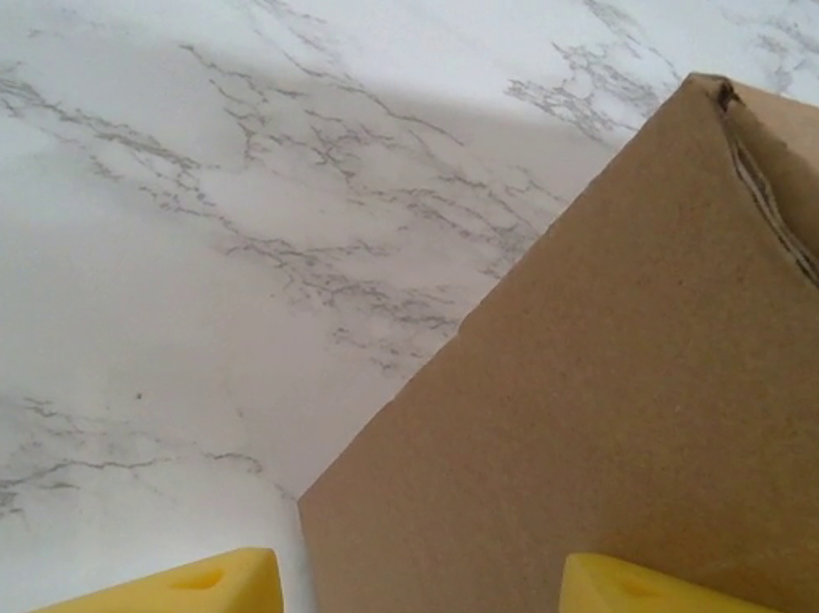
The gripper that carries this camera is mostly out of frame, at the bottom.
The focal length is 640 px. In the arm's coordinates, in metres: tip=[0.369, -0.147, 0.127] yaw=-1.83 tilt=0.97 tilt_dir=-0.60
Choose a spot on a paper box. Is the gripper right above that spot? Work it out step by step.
Paper box: pixel (631, 407)
Where the gripper would land: (259, 608)
Error right in the image ≈ 0.019 m
Error up in the image ≈ 0.023 m
Image right, in the arm's axes = (cos(yaw), sin(yaw)) = (cos(-1.83), sin(-1.83)) = (-0.256, -0.967)
Image up, in the arm's axes = (-sin(yaw), cos(yaw)) = (0.967, -0.256)
Move = error right × image right + error up × image up = 0.019 × (-0.256, -0.967) + 0.023 × (0.967, -0.256) = (0.017, -0.024) m
New position = tip + move = (0.369, -0.147) + (0.017, -0.024) = (0.386, -0.171) m
Length of the move = √(0.017² + (-0.024)²) = 0.029 m
Lined up (within 0.02 m)? 0.029 ≥ 0.02, so no
